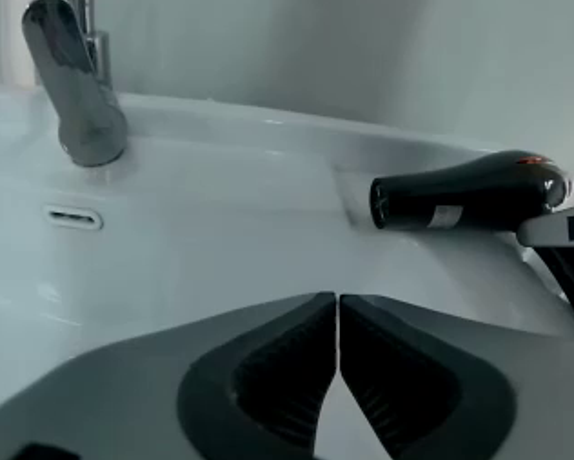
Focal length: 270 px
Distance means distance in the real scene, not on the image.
The distance from point (247, 31) to point (344, 266) is 337 millimeters.
Between point (247, 31) and point (111, 260), the nearer to the camera turns out to be point (111, 260).
From the camera's viewpoint, the farther of point (197, 153) and point (222, 24) is point (222, 24).
Measured from the camera, point (565, 8) is 269 millimeters away.
The scene depth at point (344, 266) is 228 millimeters.
